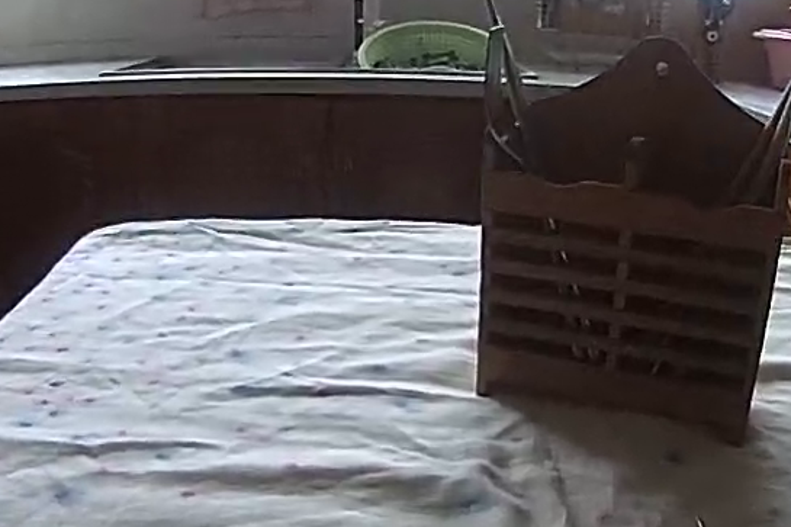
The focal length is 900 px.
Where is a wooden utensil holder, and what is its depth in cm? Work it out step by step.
Pixel: (614, 295)
Edges: (480, 282), (766, 328)
Size in the image = √((766 − 480)² + (328 − 282)²) = 290 px
Real size ≈ 14.3 cm
Depth = focal length × real size ÷ size in the image = 900 × 14.3 ÷ 290 = 44.4 cm
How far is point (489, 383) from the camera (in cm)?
46.2
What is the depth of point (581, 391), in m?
0.443
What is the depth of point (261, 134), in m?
1.543
